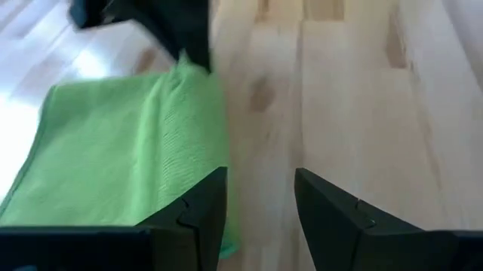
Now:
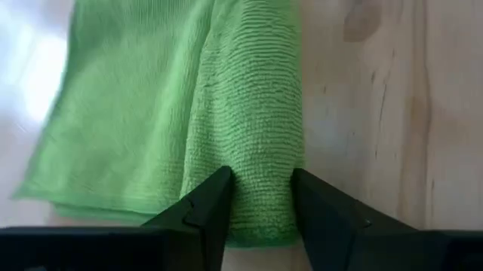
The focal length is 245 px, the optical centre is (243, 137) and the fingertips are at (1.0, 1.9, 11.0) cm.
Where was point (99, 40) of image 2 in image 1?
[67, 120]
